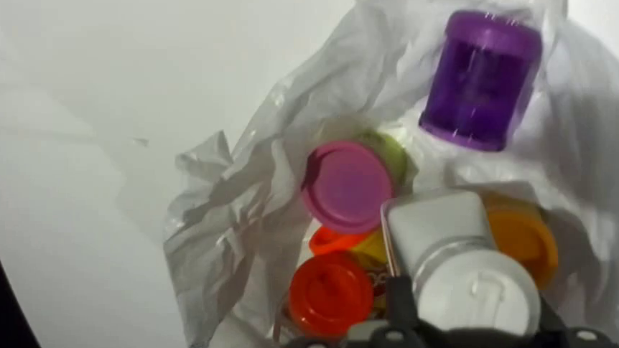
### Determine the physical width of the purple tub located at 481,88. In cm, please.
approximately 4.8 cm

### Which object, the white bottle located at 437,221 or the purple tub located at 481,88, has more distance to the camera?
the purple tub

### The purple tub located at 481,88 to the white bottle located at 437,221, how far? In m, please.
approximately 0.100 m

